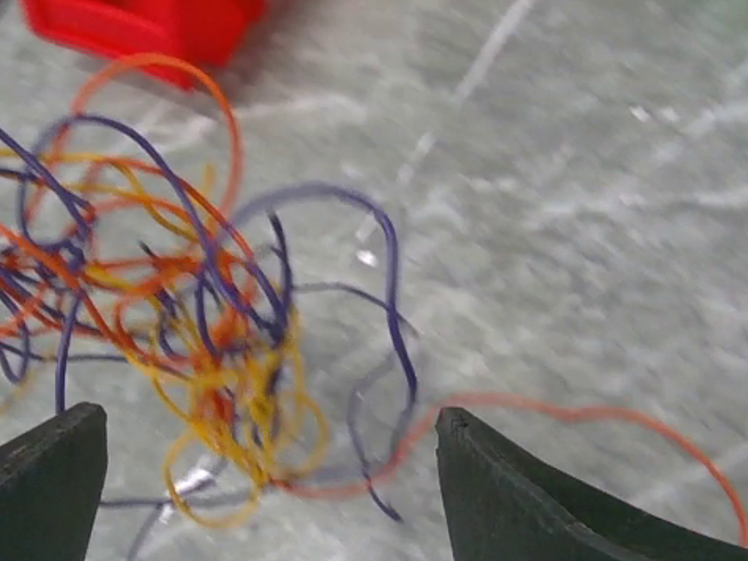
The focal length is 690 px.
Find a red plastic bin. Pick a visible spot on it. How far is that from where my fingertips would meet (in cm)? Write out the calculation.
Where the fingertips would meet: at (268, 421), depth ≈ 14.9 cm
Red plastic bin: at (103, 10), depth ≈ 33.3 cm
Ahead = object depth − fingertip depth = 33.3 − 14.9 = 18.4 cm
Right of the fingertips ≈ -8.8 cm
Down from the fingertips ≈ -17.7 cm
Straight-line distance = √(ahead² + right² + down²) = √(18.4² + (-8.8)² + (-17.7)²) = 27.0 cm
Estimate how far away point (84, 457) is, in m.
0.13
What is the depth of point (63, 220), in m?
0.38
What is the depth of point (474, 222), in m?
0.29
